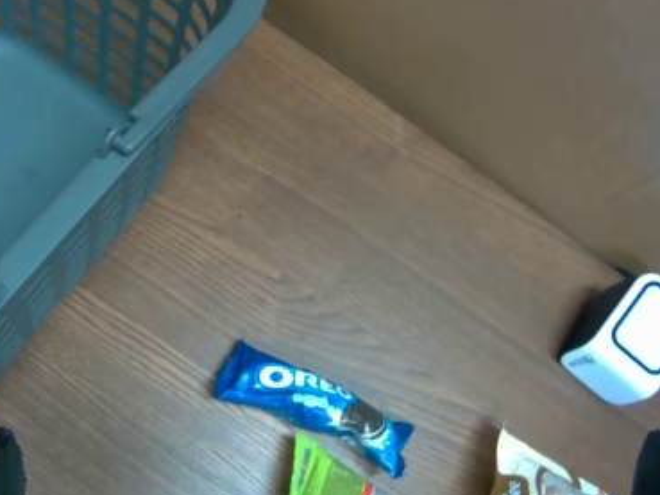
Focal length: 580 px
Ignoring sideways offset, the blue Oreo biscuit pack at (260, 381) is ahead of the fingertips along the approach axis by 35 centimeters.
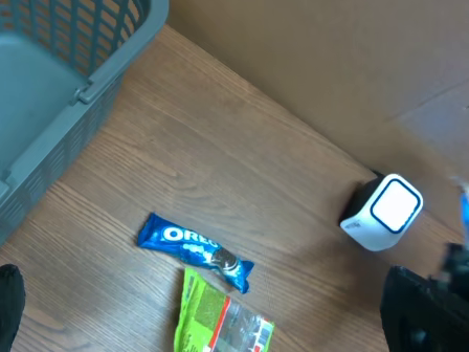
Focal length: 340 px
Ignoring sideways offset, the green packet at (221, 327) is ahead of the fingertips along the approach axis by 27 centimeters.
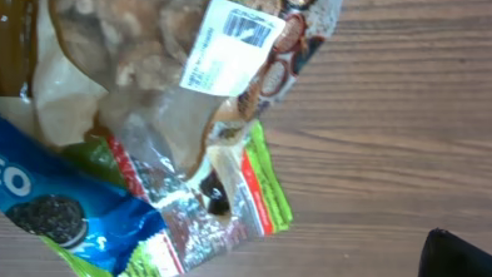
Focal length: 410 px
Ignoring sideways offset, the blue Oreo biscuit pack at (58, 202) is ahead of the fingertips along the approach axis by 11 centimeters.
